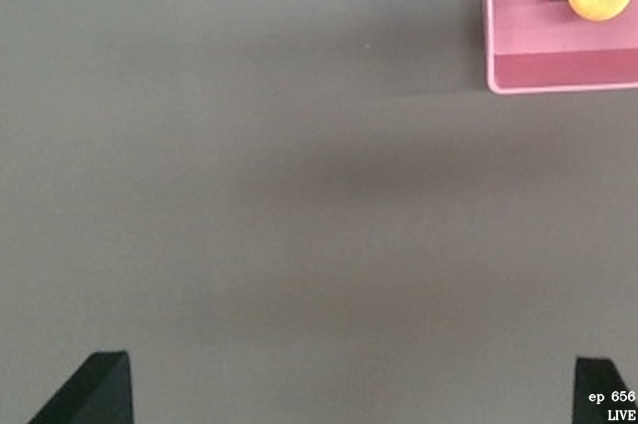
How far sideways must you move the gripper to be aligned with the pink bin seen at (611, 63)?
14.7 cm to the right or so.
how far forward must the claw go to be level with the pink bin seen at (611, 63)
33.8 cm more.
